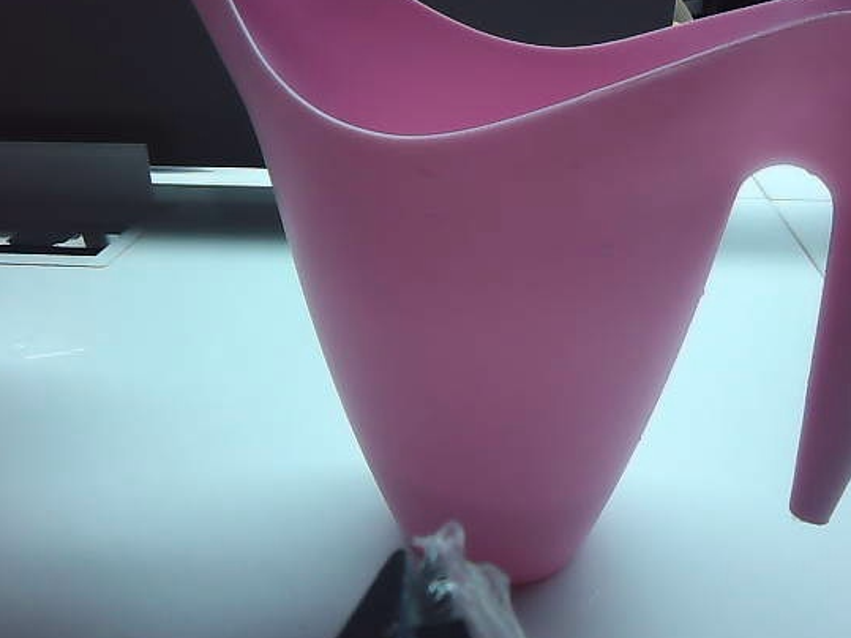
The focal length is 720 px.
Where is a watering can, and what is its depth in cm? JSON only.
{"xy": [554, 300], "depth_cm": 18.0}
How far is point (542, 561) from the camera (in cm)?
26.3
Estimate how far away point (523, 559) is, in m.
0.26
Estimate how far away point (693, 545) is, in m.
0.29
